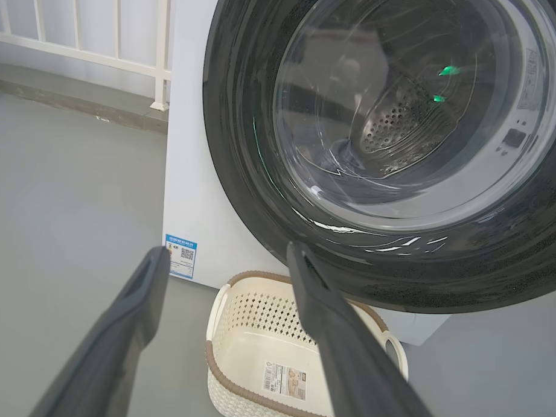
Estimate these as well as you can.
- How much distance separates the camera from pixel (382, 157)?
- 45.0 centimetres
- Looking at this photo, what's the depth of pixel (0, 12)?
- 100.2 centimetres
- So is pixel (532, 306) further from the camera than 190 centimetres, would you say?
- no
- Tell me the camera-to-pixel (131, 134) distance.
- 109.4 centimetres
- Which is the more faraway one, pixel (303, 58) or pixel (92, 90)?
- pixel (92, 90)
